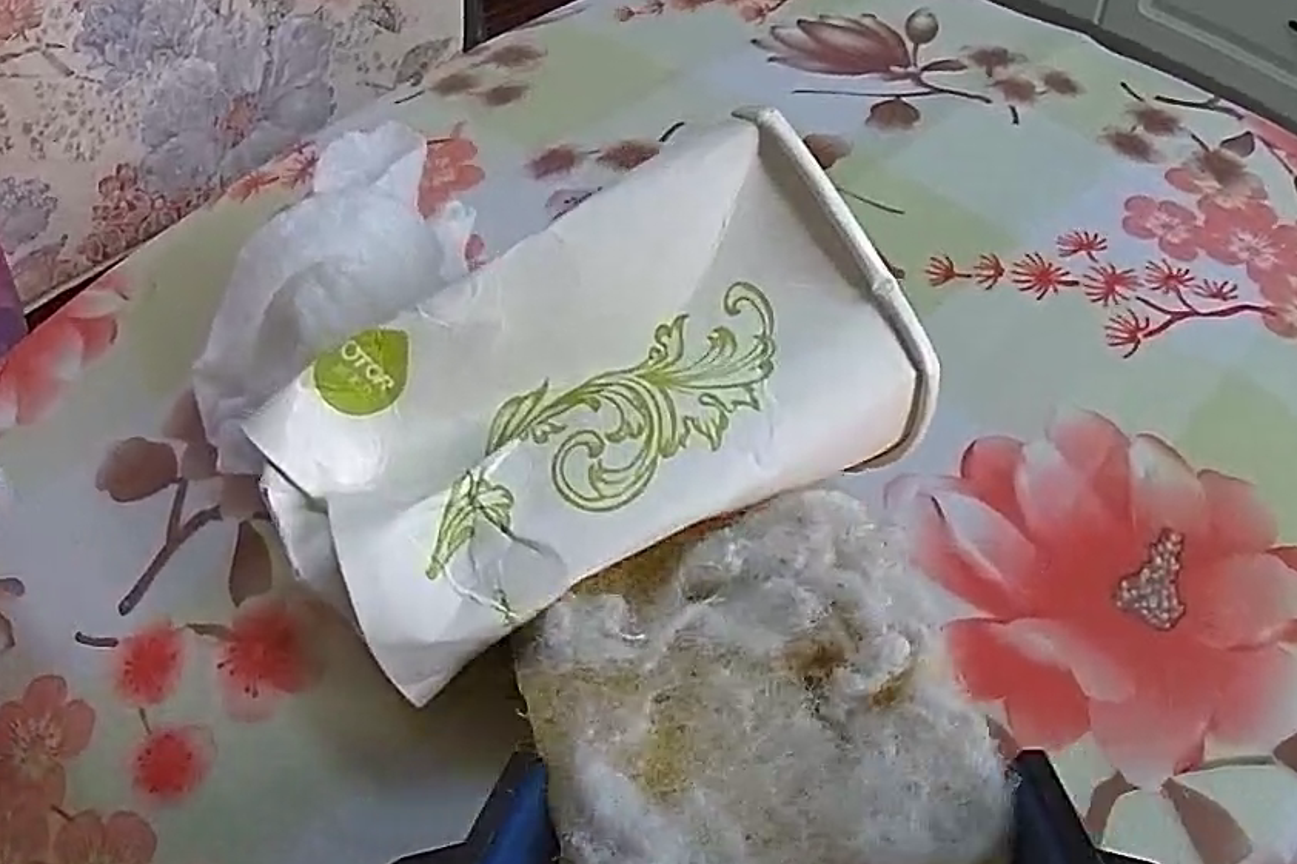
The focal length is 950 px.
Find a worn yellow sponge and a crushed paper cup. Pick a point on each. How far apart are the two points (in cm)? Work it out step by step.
Worn yellow sponge: pixel (774, 773), depth ≈ 11.3 cm
Crushed paper cup: pixel (706, 342), depth ≈ 12.9 cm
Gap across the image ≈ 5.6 cm
Depth gap = 12.9 - 11.3 = 1.6 cm
Straight-line distance = √(gap across the image² + depth gap²) = √(5.6² + 1.6²) = 5.8 cm
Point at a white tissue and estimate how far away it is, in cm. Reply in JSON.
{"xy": [347, 259], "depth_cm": 13.9}
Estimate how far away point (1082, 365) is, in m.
0.19
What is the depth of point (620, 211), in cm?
12.4
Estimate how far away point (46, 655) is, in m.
0.15
